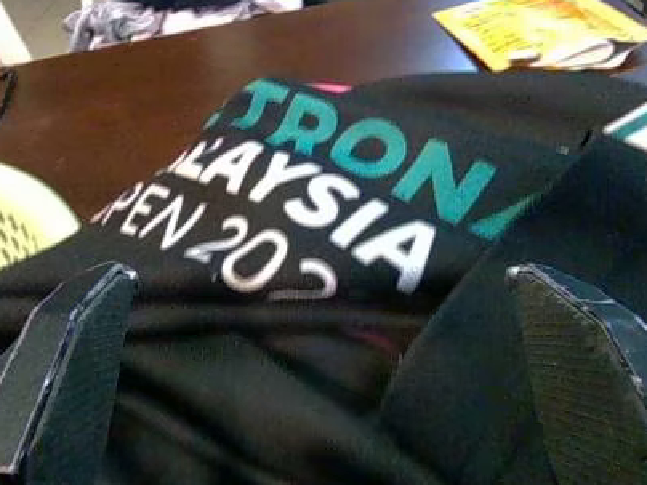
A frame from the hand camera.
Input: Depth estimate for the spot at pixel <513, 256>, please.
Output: 14.2 cm.
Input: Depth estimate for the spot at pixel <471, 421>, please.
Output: 12.3 cm.
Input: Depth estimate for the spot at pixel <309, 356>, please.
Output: 14.4 cm.
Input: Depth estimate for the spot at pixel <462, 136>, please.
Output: 17.3 cm.
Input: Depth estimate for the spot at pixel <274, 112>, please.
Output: 19.5 cm.
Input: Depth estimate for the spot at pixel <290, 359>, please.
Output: 14.4 cm.
